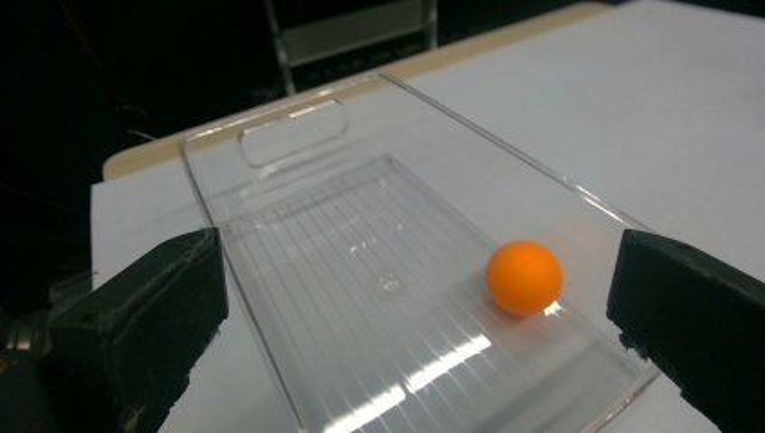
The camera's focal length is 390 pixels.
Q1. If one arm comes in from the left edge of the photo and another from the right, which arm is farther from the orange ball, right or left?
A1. Left

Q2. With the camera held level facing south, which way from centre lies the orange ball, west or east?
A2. West

